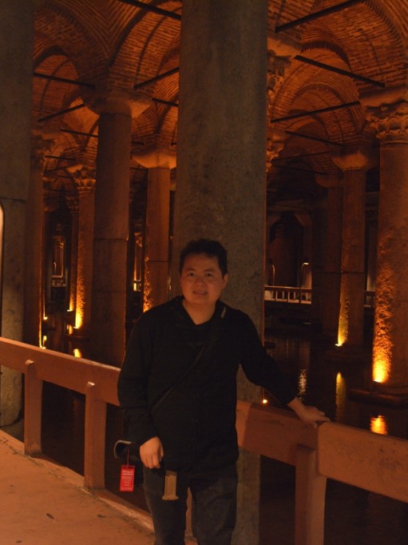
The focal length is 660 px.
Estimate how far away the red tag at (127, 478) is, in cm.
254.5
